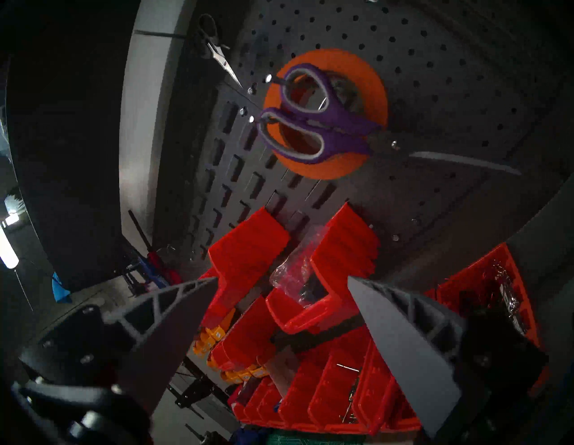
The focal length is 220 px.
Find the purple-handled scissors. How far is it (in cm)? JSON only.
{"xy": [347, 133], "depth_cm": 16.7}
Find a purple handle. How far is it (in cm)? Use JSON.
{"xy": [333, 115], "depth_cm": 16.2}
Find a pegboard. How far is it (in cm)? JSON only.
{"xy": [453, 96], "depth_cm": 20.0}
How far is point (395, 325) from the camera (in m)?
0.08
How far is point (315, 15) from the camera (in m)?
0.23
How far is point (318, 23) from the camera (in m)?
0.23
